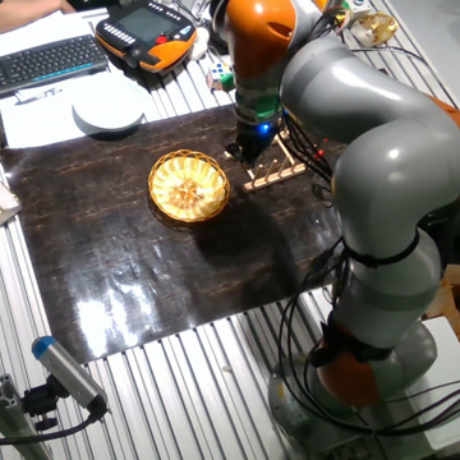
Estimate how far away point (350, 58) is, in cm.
87.3
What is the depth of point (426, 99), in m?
0.818
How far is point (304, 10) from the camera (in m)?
1.016
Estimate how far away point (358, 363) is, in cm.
92.8
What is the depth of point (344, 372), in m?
0.945
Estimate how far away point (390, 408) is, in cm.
98.1
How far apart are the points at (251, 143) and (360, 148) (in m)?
0.501
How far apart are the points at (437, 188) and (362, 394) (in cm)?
38.3
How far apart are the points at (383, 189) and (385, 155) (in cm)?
4.5
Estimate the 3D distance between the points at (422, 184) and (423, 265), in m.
0.150
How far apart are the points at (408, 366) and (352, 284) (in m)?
0.181
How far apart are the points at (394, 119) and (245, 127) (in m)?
0.423
